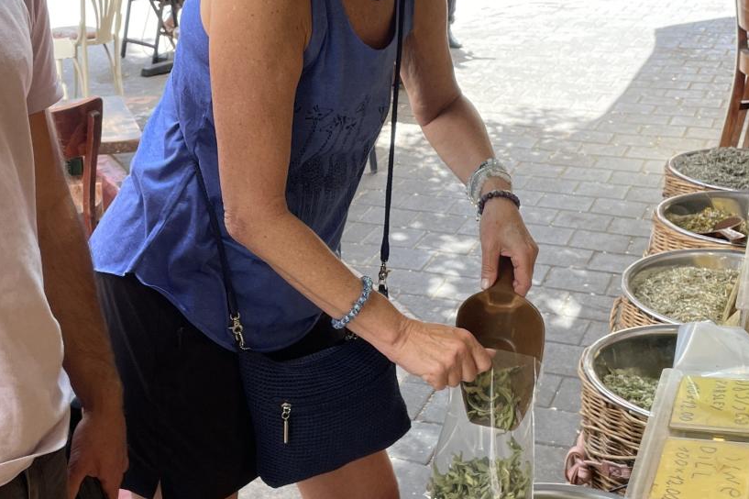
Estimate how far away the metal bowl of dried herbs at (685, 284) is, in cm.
337.5
